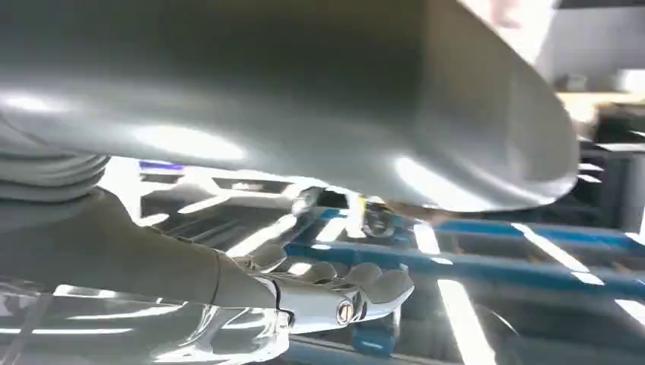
Pixel (x=559, y=85) lies at roughly 2.22m from the camera.
